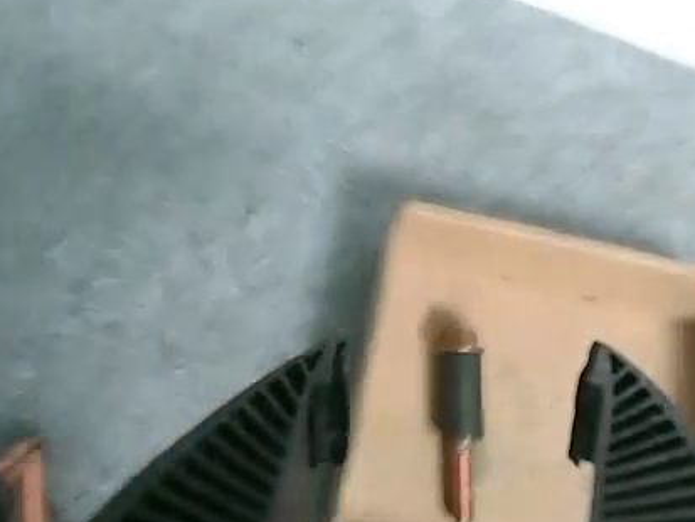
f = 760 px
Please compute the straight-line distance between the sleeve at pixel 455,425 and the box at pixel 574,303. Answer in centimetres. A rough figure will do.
About 8 cm apart.
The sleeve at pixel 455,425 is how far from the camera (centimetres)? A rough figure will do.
It's 30 cm away.
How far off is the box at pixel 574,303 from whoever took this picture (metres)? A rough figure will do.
That's 0.32 m.
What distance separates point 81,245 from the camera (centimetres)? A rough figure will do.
Somewhere near 32 cm.
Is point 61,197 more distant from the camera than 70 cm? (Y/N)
N
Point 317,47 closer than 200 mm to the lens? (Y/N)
N
